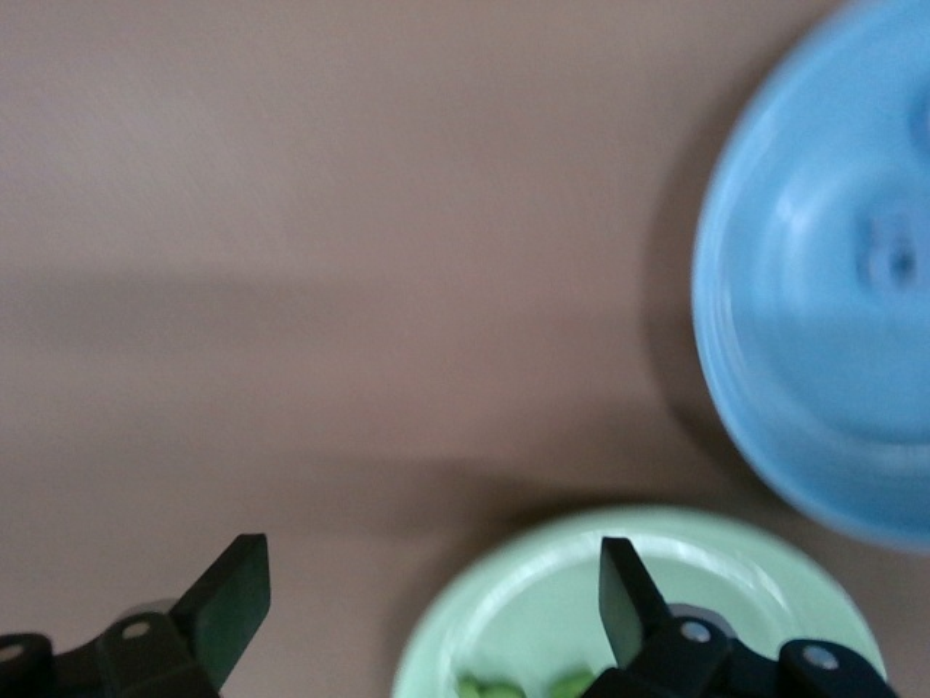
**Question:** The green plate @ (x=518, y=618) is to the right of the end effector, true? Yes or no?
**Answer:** Yes.

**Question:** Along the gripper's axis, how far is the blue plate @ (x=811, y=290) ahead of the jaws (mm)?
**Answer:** 53 millimeters.

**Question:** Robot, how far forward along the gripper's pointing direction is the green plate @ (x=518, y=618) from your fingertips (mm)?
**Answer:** 70 millimeters.

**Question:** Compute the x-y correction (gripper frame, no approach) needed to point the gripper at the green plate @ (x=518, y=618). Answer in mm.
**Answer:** 31 millimeters right, 56 millimeters down.

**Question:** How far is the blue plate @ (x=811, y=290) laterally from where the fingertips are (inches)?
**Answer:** 5.4 inches right.

